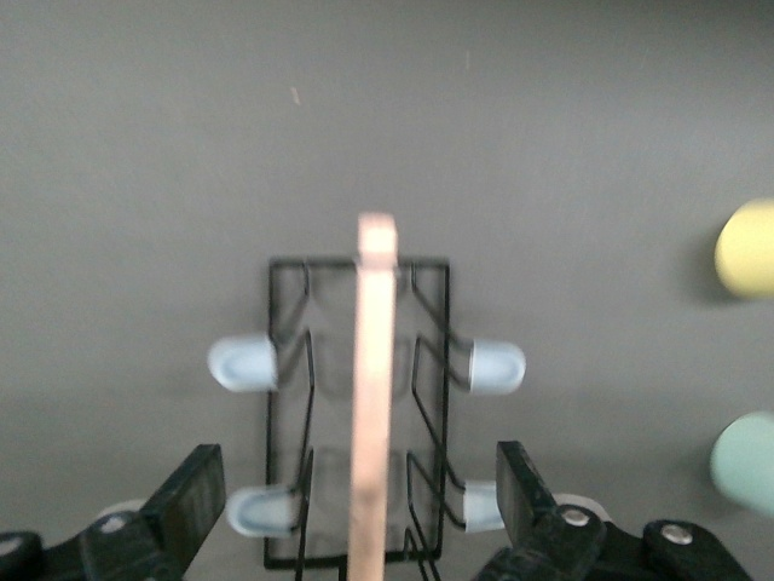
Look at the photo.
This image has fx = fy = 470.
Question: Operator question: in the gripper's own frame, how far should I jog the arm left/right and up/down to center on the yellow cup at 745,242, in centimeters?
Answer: right 29 centimeters, up 9 centimeters

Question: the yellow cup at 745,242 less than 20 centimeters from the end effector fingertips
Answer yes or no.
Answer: no

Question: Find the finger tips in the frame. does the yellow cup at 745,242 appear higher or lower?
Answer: higher

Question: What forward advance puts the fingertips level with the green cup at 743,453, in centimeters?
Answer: about 20 centimeters

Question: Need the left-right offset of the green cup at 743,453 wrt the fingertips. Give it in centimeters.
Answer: right 29 centimeters

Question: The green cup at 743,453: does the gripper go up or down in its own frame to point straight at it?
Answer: down

